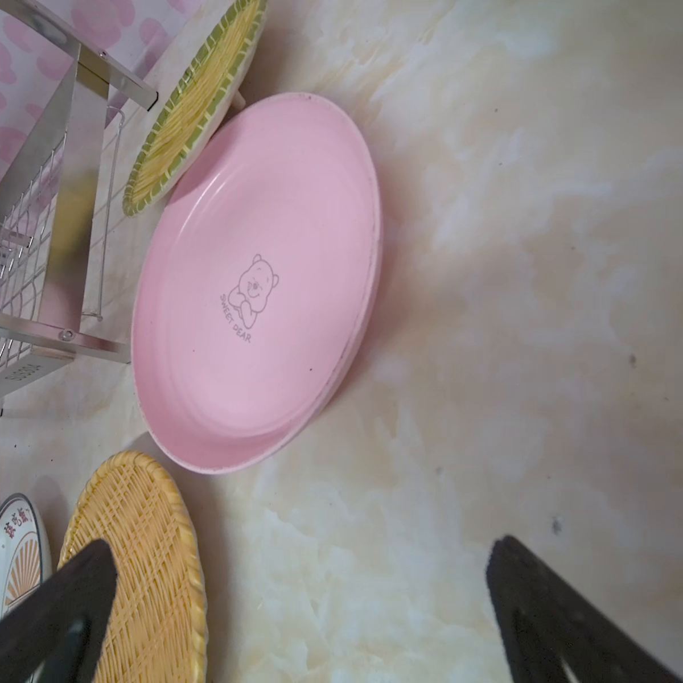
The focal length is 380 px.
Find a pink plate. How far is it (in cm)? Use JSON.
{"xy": [253, 304], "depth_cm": 23.3}
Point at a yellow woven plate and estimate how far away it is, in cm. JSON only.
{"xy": [132, 510], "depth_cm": 26.0}
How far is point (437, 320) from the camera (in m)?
0.16
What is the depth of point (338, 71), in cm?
23.0
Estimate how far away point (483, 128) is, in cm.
16.4
